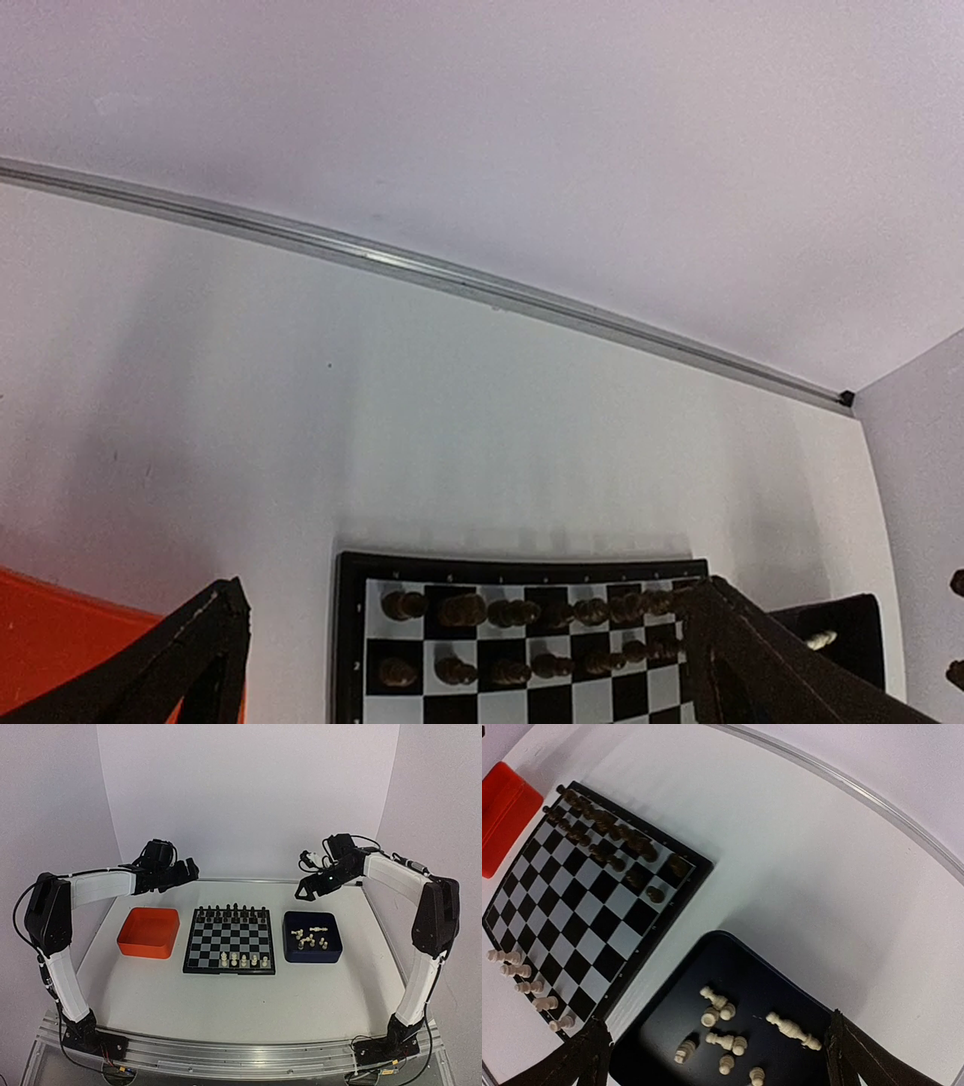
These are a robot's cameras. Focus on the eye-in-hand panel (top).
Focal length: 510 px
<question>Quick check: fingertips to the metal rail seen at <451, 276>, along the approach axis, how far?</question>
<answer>Around 34.9 centimetres.</answer>
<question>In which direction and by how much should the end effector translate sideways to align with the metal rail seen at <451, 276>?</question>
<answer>Left: 1.4 centimetres.</answer>
